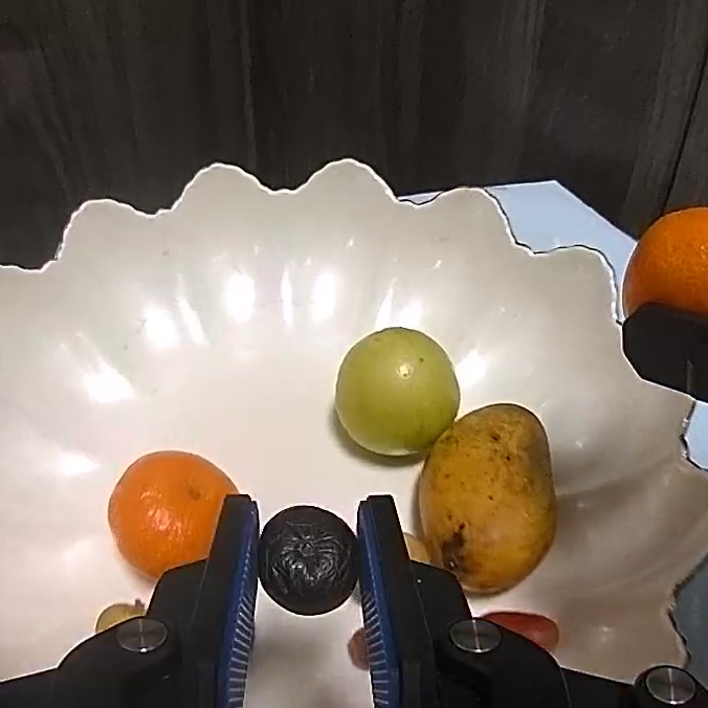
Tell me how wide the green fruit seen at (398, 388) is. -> 45mm.
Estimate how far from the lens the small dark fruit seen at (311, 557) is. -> 111mm.
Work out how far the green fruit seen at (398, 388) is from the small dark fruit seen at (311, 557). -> 124mm.
